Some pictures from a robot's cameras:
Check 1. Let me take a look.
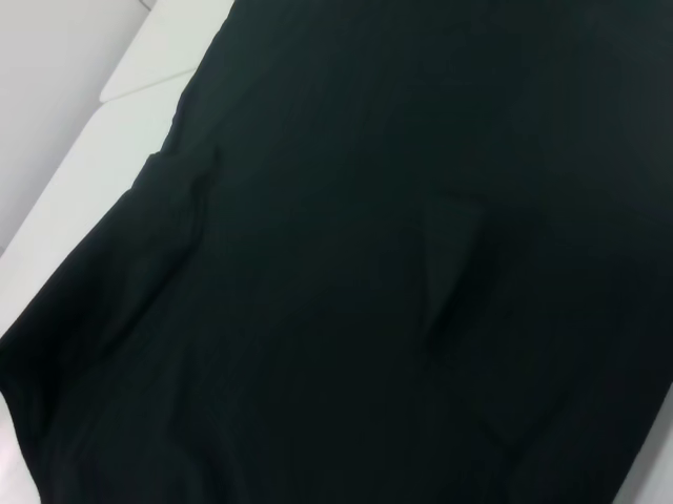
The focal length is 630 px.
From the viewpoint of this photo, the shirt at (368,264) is 334 mm away.
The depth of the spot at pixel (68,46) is 855 mm.
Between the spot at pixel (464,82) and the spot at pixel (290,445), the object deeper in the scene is the spot at pixel (464,82).
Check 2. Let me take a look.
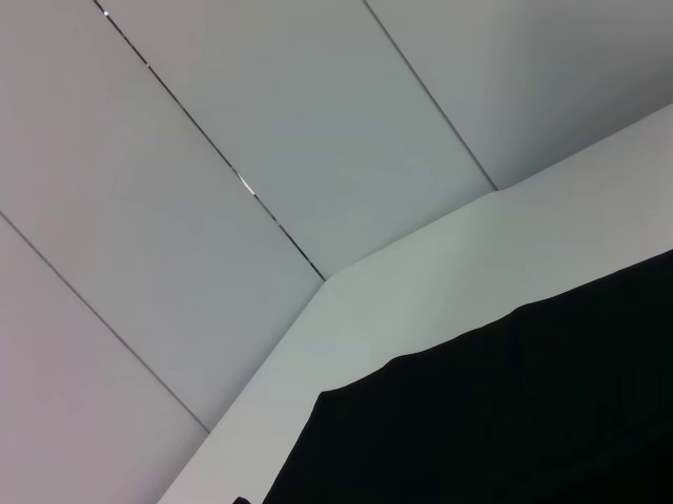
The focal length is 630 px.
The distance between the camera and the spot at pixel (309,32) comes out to 1011 mm.
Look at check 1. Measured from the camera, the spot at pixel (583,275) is 256 mm away.
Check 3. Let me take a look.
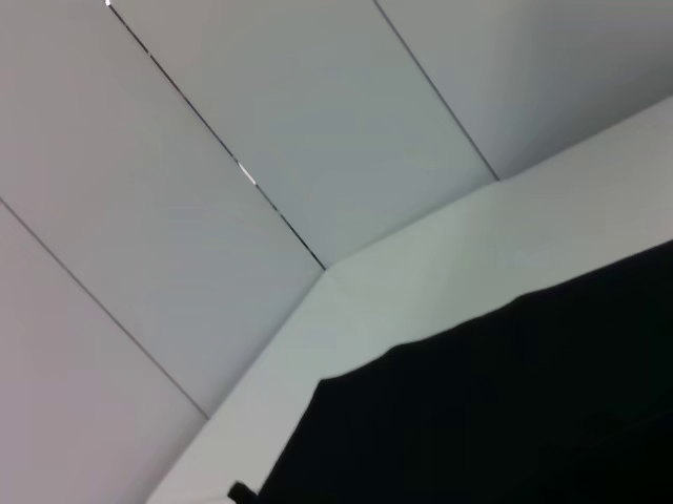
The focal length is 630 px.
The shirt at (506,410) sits 506 mm from the camera.
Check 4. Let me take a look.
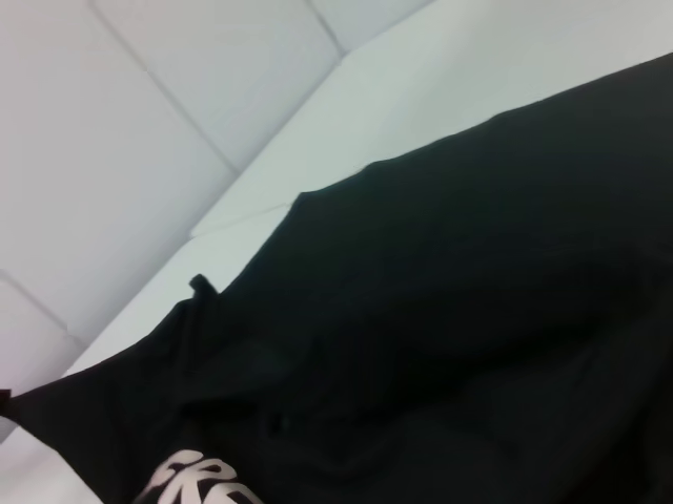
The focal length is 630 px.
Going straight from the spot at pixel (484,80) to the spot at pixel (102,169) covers 595 mm.
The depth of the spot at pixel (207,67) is 1121 mm.
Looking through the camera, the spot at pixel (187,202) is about 1071 mm away.
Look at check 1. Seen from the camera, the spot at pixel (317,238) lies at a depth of 375 mm.
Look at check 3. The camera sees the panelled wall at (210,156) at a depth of 1158 mm.
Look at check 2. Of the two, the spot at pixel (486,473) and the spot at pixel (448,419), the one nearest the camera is the spot at pixel (486,473).
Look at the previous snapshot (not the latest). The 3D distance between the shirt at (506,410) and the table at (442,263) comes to 392 mm.
